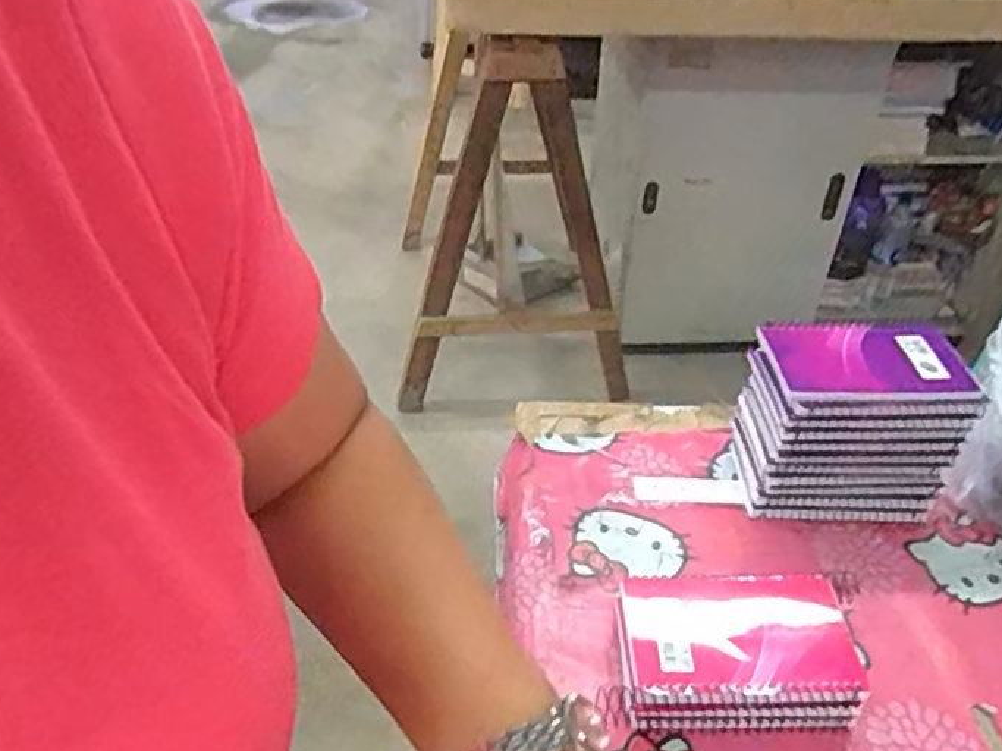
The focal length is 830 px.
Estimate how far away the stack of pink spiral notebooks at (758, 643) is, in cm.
50.7
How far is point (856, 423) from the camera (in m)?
0.567
